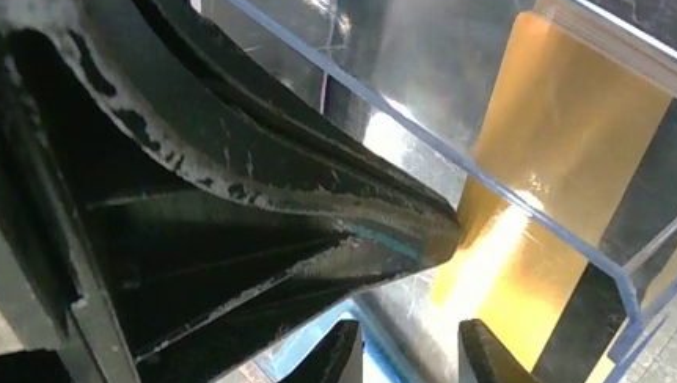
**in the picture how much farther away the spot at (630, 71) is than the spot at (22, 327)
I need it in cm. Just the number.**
3.6

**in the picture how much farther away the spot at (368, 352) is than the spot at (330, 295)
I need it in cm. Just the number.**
7.7

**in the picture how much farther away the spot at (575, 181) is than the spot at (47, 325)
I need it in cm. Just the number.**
4.6

